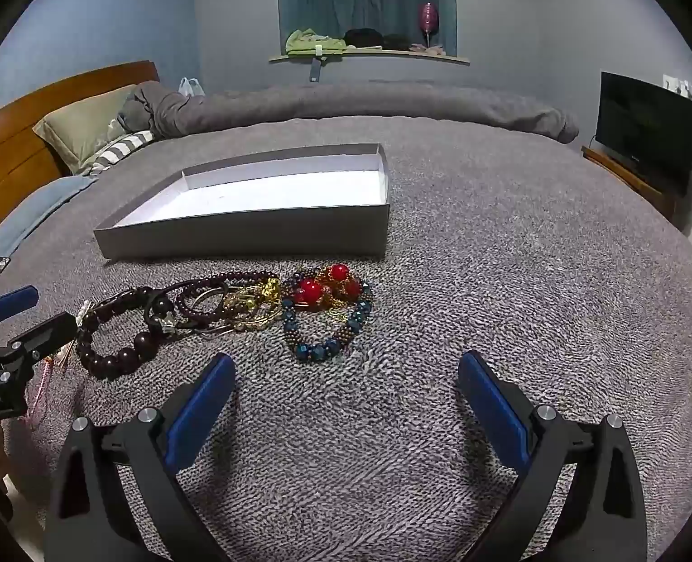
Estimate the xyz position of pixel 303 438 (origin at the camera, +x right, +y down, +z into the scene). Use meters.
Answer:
(-0.017, 0.066, 0.102)

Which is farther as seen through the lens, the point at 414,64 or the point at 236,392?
the point at 414,64

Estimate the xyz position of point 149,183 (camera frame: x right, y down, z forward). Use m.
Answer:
(-0.391, -0.194, 0.430)

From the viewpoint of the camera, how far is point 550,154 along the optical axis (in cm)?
46.3

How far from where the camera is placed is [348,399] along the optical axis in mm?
113

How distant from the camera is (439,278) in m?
0.161

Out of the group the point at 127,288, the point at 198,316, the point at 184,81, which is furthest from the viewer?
the point at 184,81

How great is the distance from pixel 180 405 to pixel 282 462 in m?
0.051

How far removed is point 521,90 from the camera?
5.261 feet

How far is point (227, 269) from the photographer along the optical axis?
0.609ft

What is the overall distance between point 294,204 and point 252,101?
74.6 cm

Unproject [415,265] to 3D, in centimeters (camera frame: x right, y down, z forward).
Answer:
(4.4, -1.0, 17.5)

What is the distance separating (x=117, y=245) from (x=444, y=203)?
322 mm

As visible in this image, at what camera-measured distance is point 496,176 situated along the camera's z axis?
319 millimetres

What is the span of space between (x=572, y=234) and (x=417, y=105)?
678 mm

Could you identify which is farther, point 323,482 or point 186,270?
point 186,270

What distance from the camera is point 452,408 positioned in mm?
107

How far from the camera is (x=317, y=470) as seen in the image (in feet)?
0.307

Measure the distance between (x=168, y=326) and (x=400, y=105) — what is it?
82.0cm

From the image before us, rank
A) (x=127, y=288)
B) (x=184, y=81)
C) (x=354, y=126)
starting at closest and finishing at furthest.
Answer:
(x=127, y=288)
(x=354, y=126)
(x=184, y=81)

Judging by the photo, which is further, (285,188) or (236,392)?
(285,188)

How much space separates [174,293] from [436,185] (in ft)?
0.915

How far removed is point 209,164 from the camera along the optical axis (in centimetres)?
33.6
